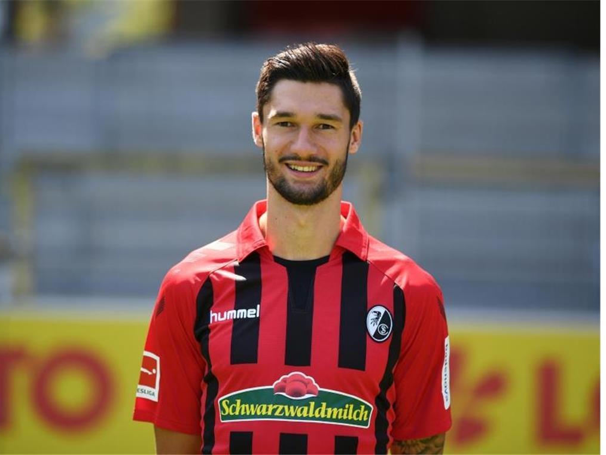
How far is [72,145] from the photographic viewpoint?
18009mm

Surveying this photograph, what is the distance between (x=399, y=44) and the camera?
1730 cm

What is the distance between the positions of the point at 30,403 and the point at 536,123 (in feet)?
26.5

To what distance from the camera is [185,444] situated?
17.4ft

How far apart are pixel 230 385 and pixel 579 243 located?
40.4ft

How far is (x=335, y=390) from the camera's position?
4977 mm

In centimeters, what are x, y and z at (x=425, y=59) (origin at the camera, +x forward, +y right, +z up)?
(1878, 120, 165)

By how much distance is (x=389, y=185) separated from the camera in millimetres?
15823

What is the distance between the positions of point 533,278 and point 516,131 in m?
2.45

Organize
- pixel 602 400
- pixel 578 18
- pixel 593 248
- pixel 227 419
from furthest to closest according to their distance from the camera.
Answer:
pixel 578 18 → pixel 593 248 → pixel 602 400 → pixel 227 419

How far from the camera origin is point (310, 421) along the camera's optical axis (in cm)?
497

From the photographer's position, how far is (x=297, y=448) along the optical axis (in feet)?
16.3

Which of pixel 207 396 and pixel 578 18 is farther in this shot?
pixel 578 18

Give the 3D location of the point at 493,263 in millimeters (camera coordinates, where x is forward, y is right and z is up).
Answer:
(17208, 1719, -326)

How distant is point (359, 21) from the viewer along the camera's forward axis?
21.2 metres

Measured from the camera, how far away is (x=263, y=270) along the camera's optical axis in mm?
5250

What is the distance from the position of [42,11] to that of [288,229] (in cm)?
1456

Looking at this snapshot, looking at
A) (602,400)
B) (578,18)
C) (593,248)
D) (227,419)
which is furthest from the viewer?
(578,18)

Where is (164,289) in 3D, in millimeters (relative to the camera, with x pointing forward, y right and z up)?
(5280, -382, -171)

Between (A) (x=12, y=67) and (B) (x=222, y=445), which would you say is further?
(A) (x=12, y=67)

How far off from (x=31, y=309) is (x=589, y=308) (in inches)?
214

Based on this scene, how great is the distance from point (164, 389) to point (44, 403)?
653 centimetres

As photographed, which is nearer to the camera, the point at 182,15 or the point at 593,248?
the point at 593,248
